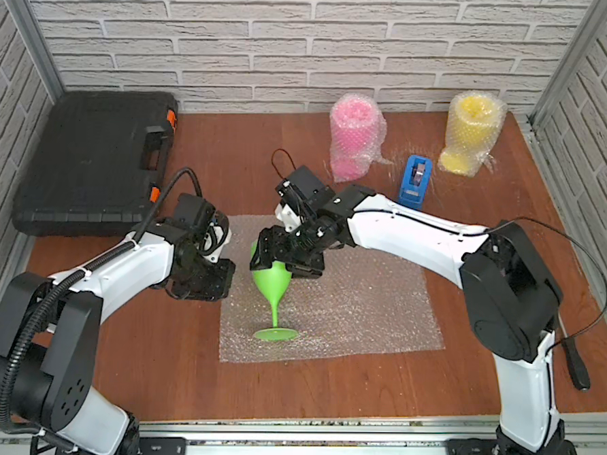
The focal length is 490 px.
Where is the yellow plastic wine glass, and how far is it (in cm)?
(470, 130), 99.2 cm
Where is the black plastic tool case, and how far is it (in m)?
(94, 166), 1.030 m
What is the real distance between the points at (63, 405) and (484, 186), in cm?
94.8
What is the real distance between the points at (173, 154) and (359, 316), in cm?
55.8
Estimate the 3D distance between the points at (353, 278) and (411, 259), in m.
0.368
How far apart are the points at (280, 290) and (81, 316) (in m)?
0.445
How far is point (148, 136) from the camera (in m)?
1.100
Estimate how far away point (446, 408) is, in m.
0.816
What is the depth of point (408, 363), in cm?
85.8
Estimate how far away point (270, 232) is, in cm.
83.2
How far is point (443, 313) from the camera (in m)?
0.919
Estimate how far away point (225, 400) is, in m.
0.819
